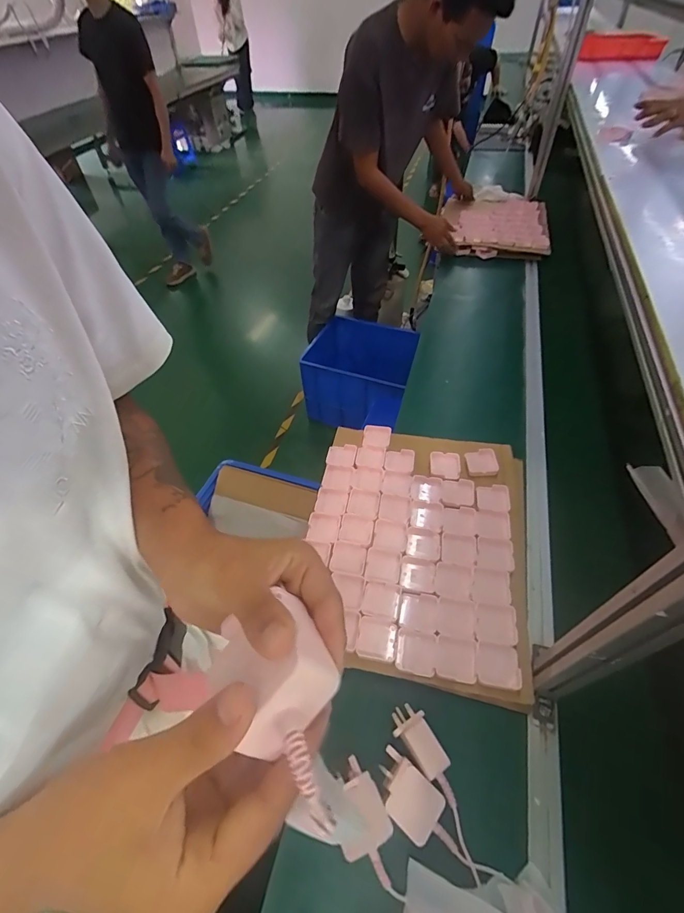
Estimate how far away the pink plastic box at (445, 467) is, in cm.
85.0
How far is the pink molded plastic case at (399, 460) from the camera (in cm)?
86.0
